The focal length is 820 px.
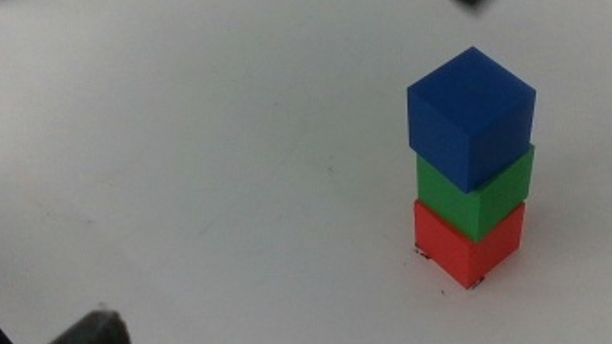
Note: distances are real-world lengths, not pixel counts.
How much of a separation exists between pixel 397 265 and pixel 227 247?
0.391ft

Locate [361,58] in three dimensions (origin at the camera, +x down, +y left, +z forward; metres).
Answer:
(-0.092, -0.045, 0.665)

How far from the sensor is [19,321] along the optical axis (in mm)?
559

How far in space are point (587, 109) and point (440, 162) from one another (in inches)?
8.24

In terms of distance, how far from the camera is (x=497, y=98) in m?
0.423

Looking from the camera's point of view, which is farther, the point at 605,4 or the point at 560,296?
the point at 605,4

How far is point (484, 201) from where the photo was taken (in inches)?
18.01

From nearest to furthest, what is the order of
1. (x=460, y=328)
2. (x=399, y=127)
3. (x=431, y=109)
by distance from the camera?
1. (x=431, y=109)
2. (x=460, y=328)
3. (x=399, y=127)

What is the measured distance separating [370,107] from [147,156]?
0.175 metres

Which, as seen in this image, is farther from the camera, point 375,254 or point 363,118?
point 363,118

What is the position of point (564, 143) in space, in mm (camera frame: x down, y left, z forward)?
(-20, -188, 591)

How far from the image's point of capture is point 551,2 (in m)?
0.681

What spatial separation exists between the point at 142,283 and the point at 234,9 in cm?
27.1

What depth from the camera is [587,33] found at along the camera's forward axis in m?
0.656

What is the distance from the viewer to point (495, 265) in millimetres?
535

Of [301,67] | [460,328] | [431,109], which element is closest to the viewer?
[431,109]

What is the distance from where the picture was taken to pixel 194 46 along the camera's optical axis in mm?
699

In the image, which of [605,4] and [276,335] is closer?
[276,335]

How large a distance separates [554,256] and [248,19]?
333 millimetres

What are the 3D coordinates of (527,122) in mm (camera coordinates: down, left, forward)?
(-27, -119, 437)

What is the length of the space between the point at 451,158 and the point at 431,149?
0.017 m

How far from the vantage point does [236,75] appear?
2.203ft

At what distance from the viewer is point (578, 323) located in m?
0.507
